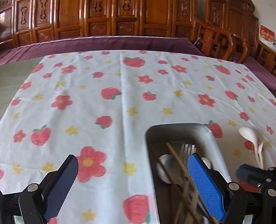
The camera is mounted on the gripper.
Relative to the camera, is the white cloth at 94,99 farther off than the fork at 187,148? yep
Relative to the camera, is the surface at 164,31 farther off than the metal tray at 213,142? yep
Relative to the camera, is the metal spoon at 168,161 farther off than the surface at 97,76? nope
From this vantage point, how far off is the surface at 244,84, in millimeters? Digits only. 513
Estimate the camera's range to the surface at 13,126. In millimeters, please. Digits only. 279
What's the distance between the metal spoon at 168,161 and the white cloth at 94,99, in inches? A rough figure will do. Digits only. 9
